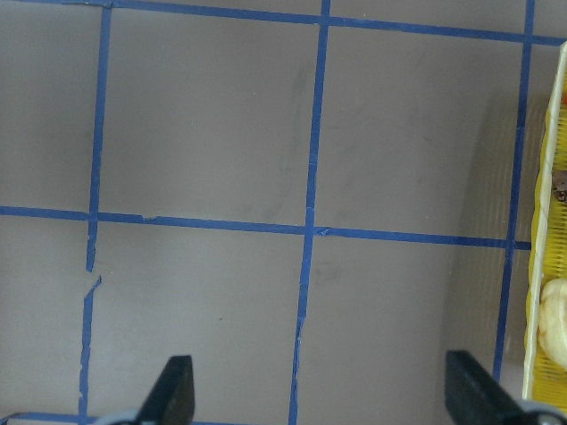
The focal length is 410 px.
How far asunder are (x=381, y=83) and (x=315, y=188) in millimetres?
140

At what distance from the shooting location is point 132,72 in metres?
0.460

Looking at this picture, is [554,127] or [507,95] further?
[507,95]

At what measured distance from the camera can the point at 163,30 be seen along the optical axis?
18.07 inches

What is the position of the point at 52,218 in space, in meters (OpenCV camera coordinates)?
(-0.259, 0.007, 0.465)

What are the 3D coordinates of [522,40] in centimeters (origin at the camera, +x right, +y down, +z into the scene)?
(27.3, -19.6, 47.0)

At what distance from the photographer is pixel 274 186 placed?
1.542ft

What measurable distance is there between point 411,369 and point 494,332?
0.107 m

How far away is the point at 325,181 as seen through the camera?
0.471m

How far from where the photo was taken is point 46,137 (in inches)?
18.15

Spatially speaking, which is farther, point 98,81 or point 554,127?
point 98,81

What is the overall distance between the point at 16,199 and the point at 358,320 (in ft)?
1.345

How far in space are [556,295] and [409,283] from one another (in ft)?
0.502

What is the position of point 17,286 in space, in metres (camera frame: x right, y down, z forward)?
(-0.301, 0.083, 0.467)

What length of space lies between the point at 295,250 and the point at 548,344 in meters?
0.289

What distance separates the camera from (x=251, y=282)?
47.4 centimetres

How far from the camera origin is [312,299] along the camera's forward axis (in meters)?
0.477

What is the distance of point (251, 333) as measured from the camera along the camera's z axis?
47.6cm

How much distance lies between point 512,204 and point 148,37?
17.86 inches

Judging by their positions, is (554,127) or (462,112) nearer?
(554,127)

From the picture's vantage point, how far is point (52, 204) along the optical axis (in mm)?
464
